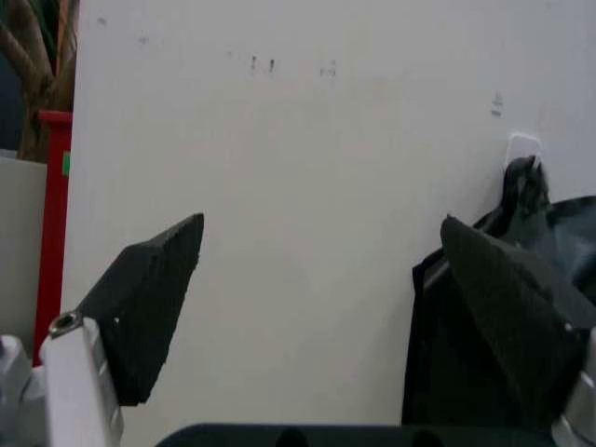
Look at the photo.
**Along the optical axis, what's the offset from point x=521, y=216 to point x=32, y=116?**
Depth-wise, point x=32, y=116 exceeds point x=521, y=216 by 351 mm.

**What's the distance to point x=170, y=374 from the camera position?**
From the viewpoint of this photo, point x=170, y=374 is 519 mm away.

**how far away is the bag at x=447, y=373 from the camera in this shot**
The distance between the camera and the bag at x=447, y=373 comes out to 468 mm.

